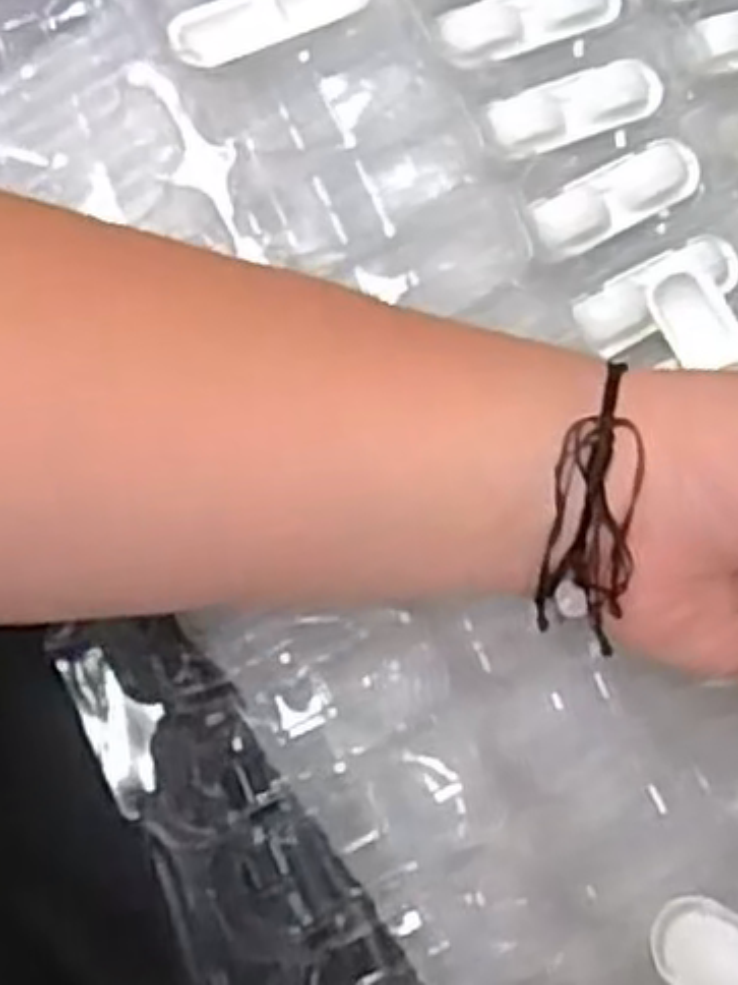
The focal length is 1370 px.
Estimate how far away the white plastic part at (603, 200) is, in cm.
42.0
